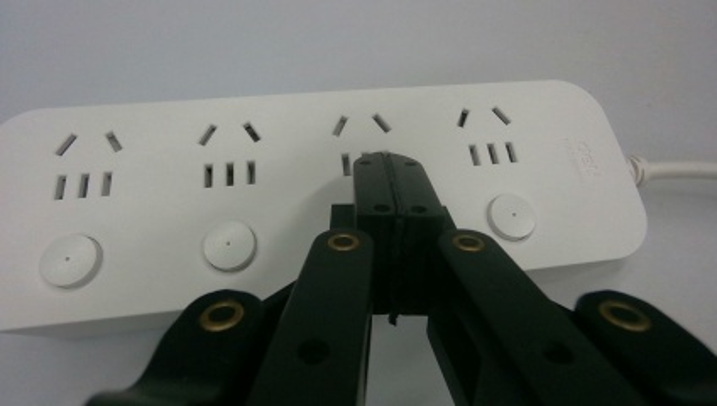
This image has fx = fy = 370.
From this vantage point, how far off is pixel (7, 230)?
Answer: 10.2 centimetres
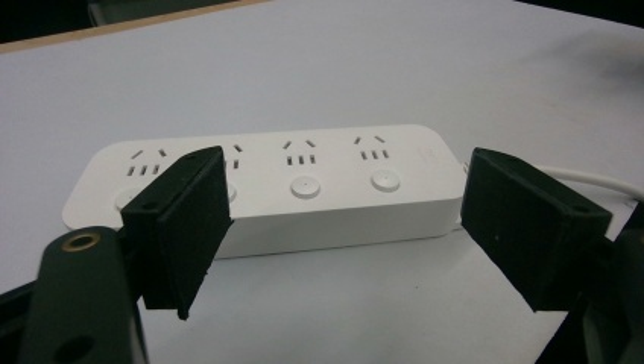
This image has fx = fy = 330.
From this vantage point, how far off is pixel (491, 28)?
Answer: 45.8 centimetres
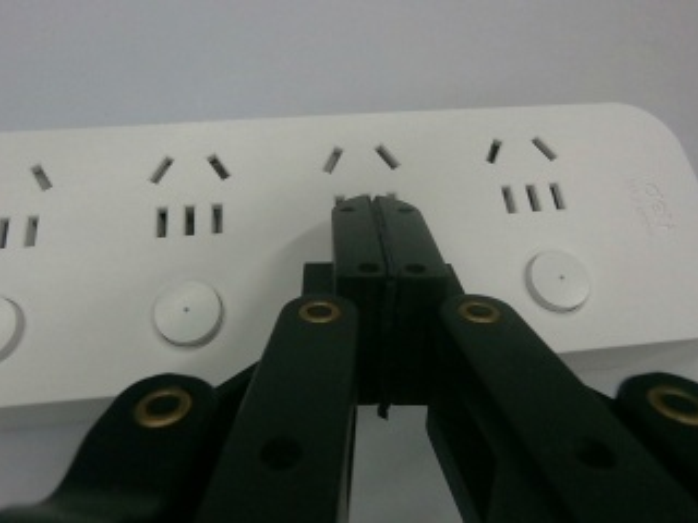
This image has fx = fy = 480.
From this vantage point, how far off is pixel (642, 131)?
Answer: 13.1 centimetres
